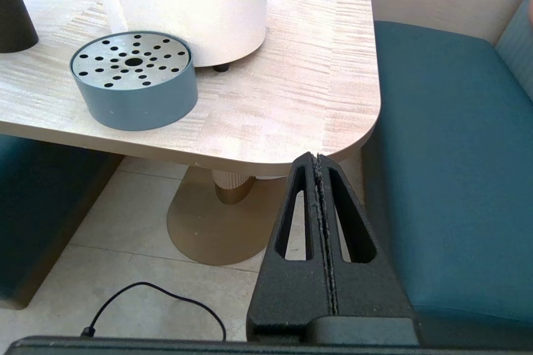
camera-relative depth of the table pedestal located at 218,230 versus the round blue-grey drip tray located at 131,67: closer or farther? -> Farther.
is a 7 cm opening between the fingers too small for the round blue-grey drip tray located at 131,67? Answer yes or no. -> Yes.
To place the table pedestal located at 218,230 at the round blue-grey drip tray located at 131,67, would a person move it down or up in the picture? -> Up.
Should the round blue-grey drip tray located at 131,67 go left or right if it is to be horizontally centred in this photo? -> Right.
